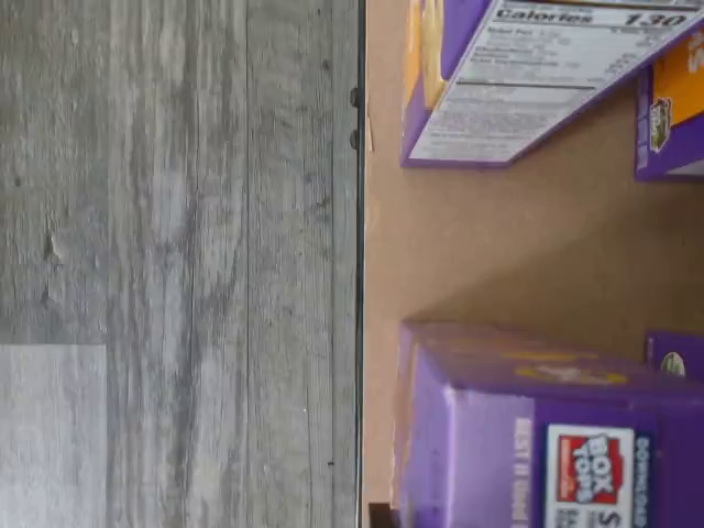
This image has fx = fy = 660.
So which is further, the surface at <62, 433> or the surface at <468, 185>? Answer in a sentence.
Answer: Of the surface at <62, 433> and the surface at <468, 185>, the one farther from the camera is the surface at <62, 433>.
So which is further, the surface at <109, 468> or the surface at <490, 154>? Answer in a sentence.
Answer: Of the surface at <109, 468> and the surface at <490, 154>, the one farther from the camera is the surface at <109, 468>.
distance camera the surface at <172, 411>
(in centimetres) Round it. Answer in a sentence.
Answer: In this image, the depth of the surface at <172, 411> is roughly 36 cm.
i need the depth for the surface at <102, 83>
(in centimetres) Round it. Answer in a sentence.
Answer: Along the camera's viewing axis, the surface at <102, 83> is 36 cm out.
